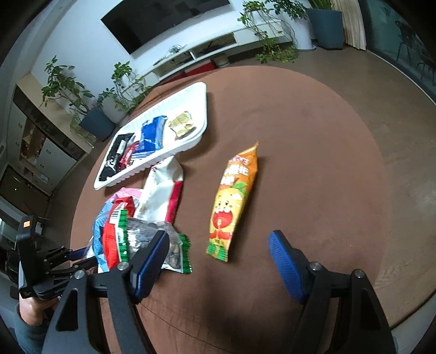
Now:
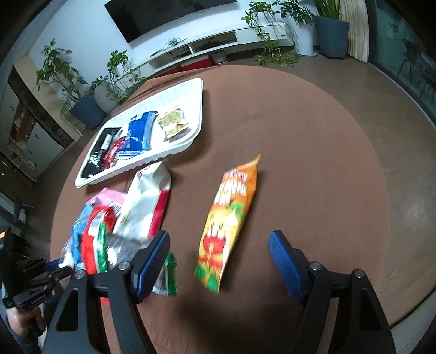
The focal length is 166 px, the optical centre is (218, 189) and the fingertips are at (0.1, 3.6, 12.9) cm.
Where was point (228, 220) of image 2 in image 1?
[233, 197]
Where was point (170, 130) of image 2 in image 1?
[179, 130]
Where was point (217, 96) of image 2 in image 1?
[220, 97]
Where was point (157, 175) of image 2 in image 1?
[171, 168]
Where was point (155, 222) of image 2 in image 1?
[170, 209]
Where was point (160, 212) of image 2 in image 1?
[174, 200]
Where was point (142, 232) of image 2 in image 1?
[159, 217]
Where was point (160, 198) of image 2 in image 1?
[174, 188]
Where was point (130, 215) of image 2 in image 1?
[147, 204]
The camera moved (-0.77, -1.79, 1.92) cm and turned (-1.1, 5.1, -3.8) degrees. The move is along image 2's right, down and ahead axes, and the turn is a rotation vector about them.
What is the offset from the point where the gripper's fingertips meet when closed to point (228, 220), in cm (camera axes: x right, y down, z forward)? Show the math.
Match in image 1: (233, 197)
Lens distortion: small
Corrected for the turn = (233, 197) rotated by (1.1, -5.1, 3.8) degrees = (218, 194)
Disparity in y = 194 - 220 = -26 px
Pixels from centre = 194 - 189 = 5 px
Depth = (focal length · move down - pixels from centre · move ahead) / disparity = (166 · (-1.79) - 5 · 1.92) / (-26) = (-297.14 - 9.6) / (-26) = -306.74 / (-26) = 11.8 cm
Right of the camera = (x - centre x) · depth / focal length = (228 - 218) · 11.8 / 166 = 0.7 cm
Down from the camera = (y - centre y) · depth / focal length = (220 - 189) · 11.8 / 166 = 2.2 cm
Offset = (right, down, depth) - fingertips = (0.7, 2.2, 11.8) - (0.1, 3.6, 12.9) = (0.6, -1.4, -1.1) cm
Between the fingers? maybe
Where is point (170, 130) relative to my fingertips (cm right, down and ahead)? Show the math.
Match in image 1: (179, 130)
Lens distortion: small
Corrected for the turn = (179, 130) rotated by (1.1, -5.1, 3.8) degrees = (167, 122)
Disparity in y = 122 - 130 = -8 px, too small to triangulate
Depth ≈ 20.9 cm
Right of the camera ≈ -6.6 cm
Down from the camera ≈ -8.0 cm
Offset = (right, down, depth) - fingertips = (-6.6, -8.0, 20.9) - (0.1, 3.6, 12.9) = (-6.7, -11.6, 8.0) cm
Between the fingers? no
